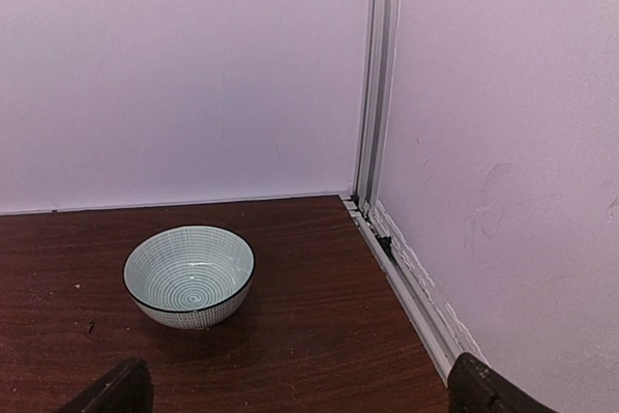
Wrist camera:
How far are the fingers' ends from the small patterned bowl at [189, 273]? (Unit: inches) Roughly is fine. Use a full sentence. Measured from the fingertips, the small patterned bowl at [189, 273] is 9 in away.
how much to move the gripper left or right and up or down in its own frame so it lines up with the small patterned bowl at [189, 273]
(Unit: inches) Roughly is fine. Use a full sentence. The sideways and vertical offset from the gripper's axis to the small patterned bowl at [189, 273] is 4 in left and 4 in down.
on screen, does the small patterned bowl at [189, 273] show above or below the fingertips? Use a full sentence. The small patterned bowl at [189, 273] appears above the fingertips in the photo.
